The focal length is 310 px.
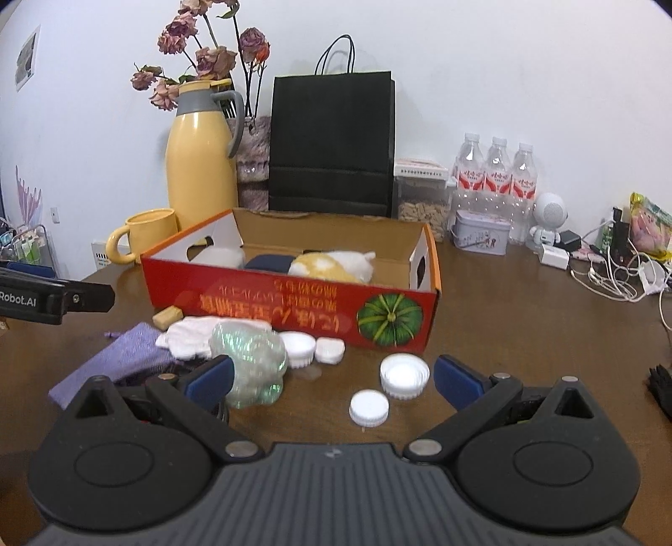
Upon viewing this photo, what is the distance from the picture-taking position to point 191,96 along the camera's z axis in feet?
1.50

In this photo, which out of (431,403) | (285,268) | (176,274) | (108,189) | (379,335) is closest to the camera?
(431,403)

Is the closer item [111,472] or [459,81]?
[111,472]

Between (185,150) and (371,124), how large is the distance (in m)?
0.34

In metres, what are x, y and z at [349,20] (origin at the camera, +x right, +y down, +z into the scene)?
(0.032, -0.595, 0.534)

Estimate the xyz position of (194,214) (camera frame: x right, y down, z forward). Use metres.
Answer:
(-0.257, -0.122, 0.524)

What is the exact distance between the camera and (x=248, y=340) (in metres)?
0.22

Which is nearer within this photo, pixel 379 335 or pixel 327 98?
pixel 379 335

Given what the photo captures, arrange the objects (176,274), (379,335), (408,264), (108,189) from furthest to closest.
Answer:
(108,189) > (408,264) > (176,274) > (379,335)

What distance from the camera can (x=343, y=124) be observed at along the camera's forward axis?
55.2 centimetres

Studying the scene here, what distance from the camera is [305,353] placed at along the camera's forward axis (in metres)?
0.27

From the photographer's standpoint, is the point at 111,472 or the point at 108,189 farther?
the point at 108,189

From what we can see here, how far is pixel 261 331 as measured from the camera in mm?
230

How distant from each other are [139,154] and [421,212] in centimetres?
90.0

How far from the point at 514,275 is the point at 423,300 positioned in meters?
0.30

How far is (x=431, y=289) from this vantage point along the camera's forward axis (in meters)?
0.27

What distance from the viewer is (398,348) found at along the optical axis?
0.29m

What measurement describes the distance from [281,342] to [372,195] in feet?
1.42

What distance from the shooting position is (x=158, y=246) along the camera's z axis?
34.9cm

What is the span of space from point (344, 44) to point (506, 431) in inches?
30.17

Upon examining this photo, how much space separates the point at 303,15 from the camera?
0.55 m

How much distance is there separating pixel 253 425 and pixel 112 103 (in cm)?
118.5

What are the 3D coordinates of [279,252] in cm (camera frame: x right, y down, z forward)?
(-9.4, -4.8, 52.2)
